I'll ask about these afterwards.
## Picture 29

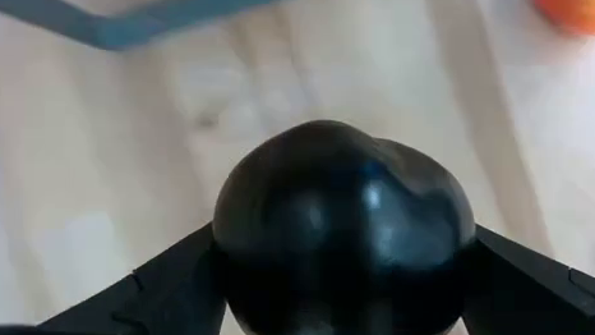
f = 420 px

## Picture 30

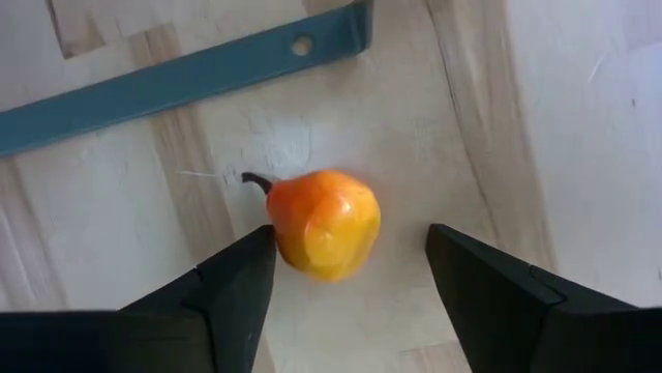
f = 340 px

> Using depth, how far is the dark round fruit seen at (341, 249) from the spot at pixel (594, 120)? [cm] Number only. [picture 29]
14.7
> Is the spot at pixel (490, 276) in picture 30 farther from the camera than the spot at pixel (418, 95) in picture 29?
No.
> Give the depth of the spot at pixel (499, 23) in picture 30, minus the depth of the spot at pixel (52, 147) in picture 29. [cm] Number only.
-9.0
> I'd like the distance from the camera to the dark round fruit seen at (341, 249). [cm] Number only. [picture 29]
7.6
